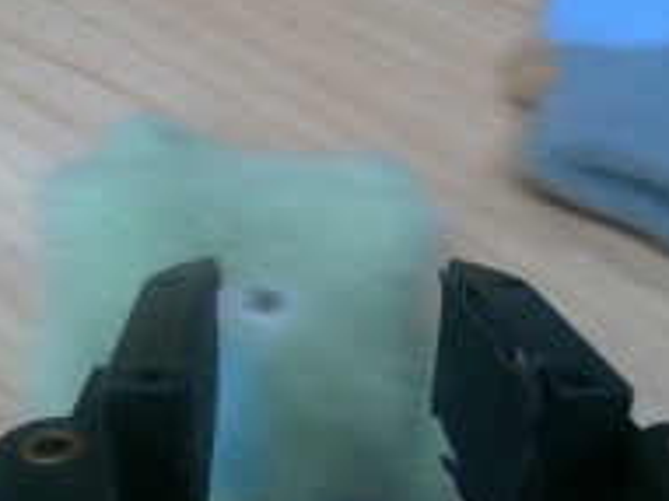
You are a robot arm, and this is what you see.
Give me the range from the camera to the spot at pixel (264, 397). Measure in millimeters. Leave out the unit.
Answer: 102
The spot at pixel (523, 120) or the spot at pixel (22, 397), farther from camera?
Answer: spot at pixel (523, 120)
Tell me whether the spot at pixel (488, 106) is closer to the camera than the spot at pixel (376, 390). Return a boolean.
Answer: False
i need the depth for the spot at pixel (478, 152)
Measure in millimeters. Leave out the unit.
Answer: 177
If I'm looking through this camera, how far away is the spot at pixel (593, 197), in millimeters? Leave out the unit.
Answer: 161
